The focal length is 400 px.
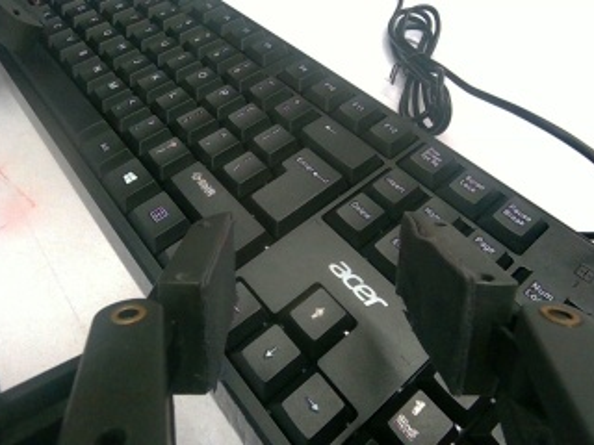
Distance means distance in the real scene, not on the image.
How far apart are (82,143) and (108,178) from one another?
0.028 m

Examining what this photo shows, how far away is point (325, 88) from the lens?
189 mm

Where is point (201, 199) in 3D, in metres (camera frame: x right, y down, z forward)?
(-0.037, -0.009, 0.153)

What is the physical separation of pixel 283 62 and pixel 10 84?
0.162 m

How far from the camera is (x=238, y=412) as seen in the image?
119mm

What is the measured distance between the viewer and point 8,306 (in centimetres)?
14.7

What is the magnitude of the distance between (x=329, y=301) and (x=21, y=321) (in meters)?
0.114

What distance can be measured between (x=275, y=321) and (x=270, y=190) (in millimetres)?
51

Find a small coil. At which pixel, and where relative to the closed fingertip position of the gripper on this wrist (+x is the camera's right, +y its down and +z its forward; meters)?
(420, 71), offset (0.060, -0.088, 0.101)

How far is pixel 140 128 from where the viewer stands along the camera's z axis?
0.175 metres

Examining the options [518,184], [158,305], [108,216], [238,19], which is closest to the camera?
[158,305]

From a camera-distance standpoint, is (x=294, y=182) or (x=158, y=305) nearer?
(x=158, y=305)

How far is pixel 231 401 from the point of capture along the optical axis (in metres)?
0.120

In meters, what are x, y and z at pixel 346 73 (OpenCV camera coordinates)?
(0.028, -0.087, 0.236)

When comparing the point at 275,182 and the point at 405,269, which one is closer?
the point at 405,269

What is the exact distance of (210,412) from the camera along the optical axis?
12.8 centimetres

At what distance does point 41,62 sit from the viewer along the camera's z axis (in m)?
0.211

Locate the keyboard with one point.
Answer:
(260, 139)

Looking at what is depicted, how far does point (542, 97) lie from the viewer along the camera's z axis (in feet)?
0.740
